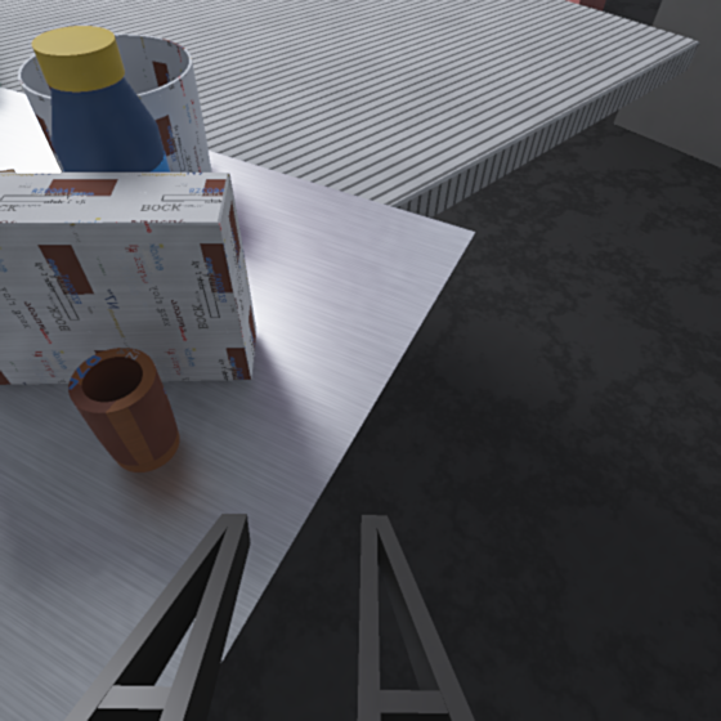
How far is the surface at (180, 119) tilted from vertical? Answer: 1 deg
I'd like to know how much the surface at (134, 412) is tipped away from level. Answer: 90 deg
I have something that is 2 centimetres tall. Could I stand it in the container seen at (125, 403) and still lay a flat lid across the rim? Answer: yep
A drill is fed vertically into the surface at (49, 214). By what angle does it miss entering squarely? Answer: 0 deg
